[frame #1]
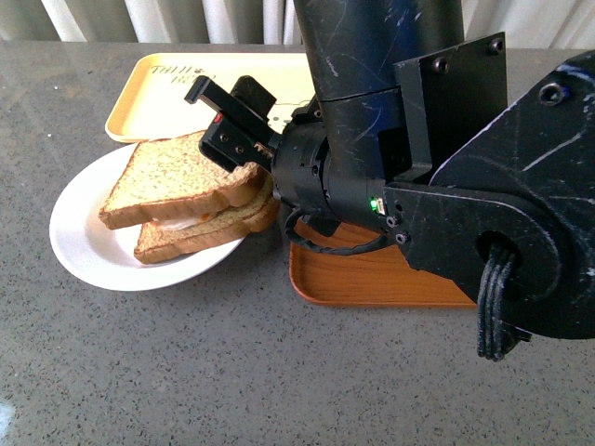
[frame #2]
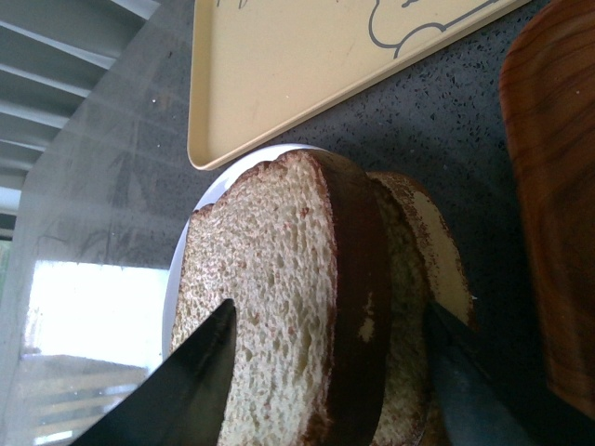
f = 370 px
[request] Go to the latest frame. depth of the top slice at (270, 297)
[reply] 11.6 cm
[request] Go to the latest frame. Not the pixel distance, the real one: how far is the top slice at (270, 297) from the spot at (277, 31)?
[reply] 23.3 cm
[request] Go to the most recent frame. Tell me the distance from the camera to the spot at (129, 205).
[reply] 44.0 cm
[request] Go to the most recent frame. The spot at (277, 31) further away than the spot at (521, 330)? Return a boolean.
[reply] true
